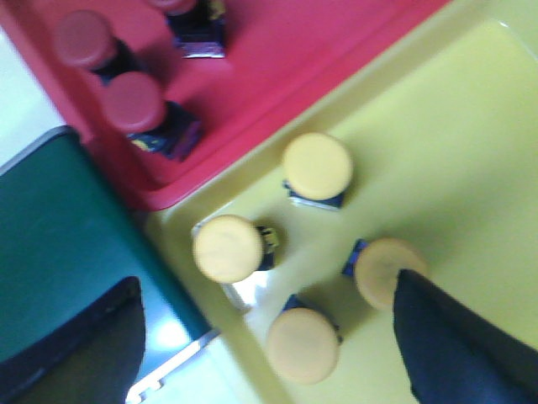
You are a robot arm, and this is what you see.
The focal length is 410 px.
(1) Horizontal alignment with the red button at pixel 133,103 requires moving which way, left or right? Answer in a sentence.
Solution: With respect to the fingers, the red button at pixel 133,103 is located on the left.
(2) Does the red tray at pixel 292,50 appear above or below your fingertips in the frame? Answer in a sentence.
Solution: The red tray at pixel 292,50 appears above the fingertips in the frame.
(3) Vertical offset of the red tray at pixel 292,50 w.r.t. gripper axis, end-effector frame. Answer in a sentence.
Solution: The up/down move of the end effector in its own frame that lines it up with the red tray is 2.4 inches up.
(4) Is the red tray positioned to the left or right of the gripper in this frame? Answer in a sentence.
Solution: Relative to the gripper, the red tray is on the right.
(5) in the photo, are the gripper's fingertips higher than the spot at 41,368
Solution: Yes.
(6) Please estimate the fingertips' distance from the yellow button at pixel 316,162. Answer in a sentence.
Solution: The Euclidean distance from the gripper fingertips to the yellow button at pixel 316,162 is 4.9 inches.
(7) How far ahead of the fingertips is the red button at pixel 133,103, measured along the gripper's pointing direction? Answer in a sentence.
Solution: Projected onto the approach axis, the distance from the fingertips to the red button at pixel 133,103 comes to 5.8 inches.
